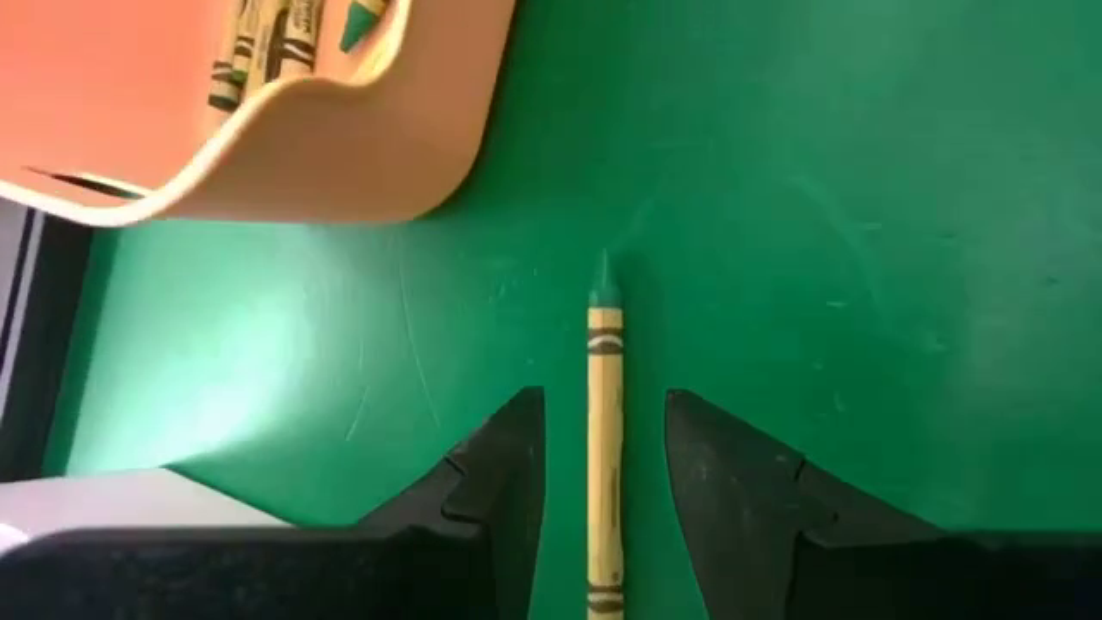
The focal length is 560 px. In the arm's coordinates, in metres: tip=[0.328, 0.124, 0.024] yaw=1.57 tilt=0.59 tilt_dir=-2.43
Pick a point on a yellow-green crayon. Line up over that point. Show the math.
Yellow-green crayon: pixel (606, 309)
Spot straight below the gripper: (646, 403)
Offset right in the picture ~ -0.007 m
Offset up in the picture ~ 0.023 m
Picture right, in the arm's axes = (cos(yaw), sin(yaw)) = (cos(1.57), sin(1.57)) = (0.001, 1.000)
Picture up, in the arm's axes = (-sin(yaw), cos(yaw)) = (-1.000, 0.001)
Move = offset right * picture right + offset up * picture up = -0.007 * (0.001, 1.000) + 0.023 * (-1.000, 0.001) = (-0.023, -0.007) m
Target = tip + move = (0.328, 0.124) + (-0.023, -0.007) = (0.305, 0.117) m
Length of the move = sqrt((-0.023)**2 + (-0.007)**2) = 0.024 m
Lined up to begin with (within 0.02 m)? 0.024 >= 0.02, so no
